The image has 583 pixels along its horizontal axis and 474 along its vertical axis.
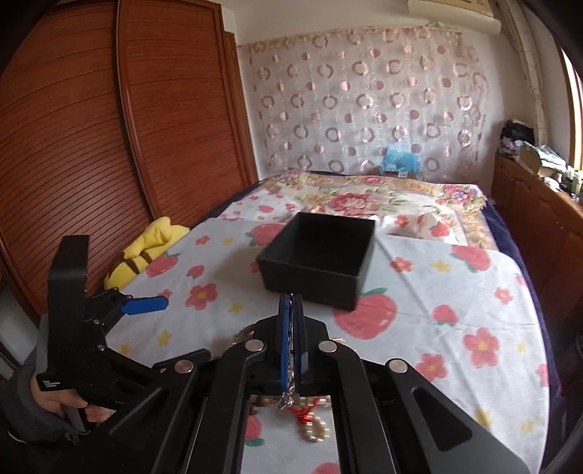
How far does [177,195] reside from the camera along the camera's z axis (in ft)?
3.171

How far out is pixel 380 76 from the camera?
1413 mm

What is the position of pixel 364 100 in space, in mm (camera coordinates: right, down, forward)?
(650, -1288, 1604)

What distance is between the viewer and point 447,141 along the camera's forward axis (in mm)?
1452

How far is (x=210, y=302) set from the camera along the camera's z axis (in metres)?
0.301

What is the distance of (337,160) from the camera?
80.36 inches

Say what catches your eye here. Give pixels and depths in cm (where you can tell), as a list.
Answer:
- blue plush (399, 158): 174.9 cm
- wooden wardrobe (109, 145)

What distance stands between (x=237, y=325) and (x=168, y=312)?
0.119 metres

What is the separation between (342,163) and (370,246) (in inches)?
77.99

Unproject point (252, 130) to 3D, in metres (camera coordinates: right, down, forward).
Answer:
(-0.414, -1.244, 2.180)

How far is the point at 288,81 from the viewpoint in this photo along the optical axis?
5.682 feet

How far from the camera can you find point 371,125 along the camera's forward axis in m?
1.721

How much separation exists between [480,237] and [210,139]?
1.438 metres

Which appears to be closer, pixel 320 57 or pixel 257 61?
pixel 320 57

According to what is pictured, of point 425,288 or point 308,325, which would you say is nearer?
point 308,325

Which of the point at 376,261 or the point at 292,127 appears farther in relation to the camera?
the point at 292,127

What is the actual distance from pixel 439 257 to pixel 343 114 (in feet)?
6.275

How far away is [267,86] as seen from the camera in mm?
1827
